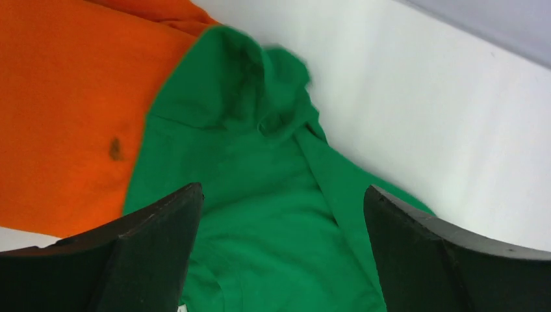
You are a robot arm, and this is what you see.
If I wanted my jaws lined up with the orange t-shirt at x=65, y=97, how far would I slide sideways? 17.6 cm to the left
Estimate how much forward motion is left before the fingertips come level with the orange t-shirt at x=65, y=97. 10.1 cm
